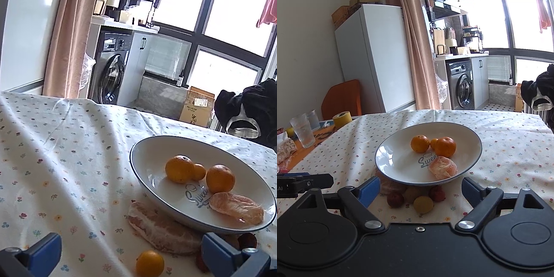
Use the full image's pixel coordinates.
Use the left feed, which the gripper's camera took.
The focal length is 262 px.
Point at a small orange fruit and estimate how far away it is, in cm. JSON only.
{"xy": [150, 264], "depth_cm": 21.5}
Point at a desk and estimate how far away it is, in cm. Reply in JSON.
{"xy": [2, 165], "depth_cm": 30.2}
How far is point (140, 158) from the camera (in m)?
0.34
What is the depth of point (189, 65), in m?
2.70
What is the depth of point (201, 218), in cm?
30.6
